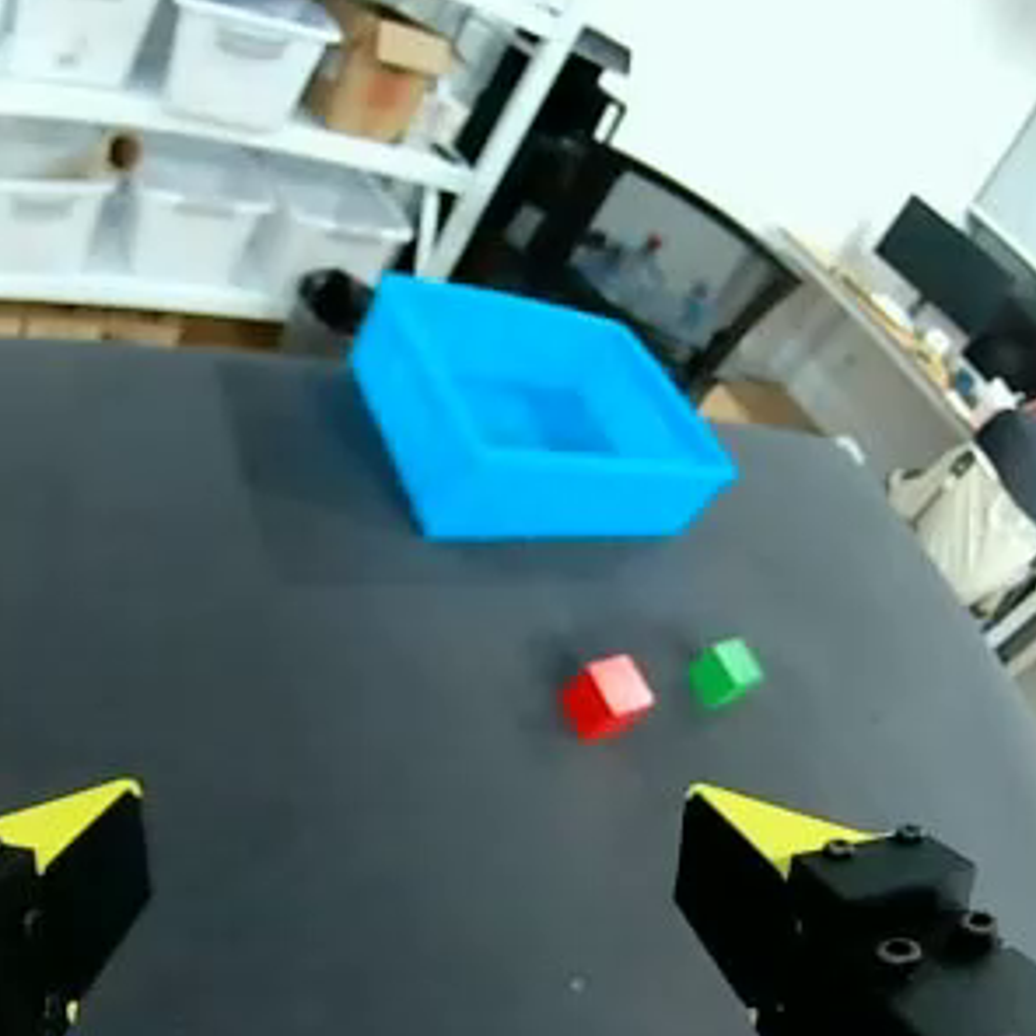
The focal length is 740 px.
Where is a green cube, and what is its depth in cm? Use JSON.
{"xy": [726, 666], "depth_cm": 40.3}
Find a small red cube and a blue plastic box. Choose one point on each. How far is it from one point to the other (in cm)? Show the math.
Small red cube: pixel (610, 698), depth ≈ 34.6 cm
Blue plastic box: pixel (533, 421), depth ≈ 53.9 cm
Gap across the image ≈ 16.1 cm
Depth gap = 53.9 - 34.6 = 19.3 cm
Straight-line distance = √(gap across the image² + depth gap²) = √(16.1² + 19.3²) = 25.1 cm
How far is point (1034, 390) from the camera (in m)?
2.11
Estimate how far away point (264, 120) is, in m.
1.20
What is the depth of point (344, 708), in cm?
31.0
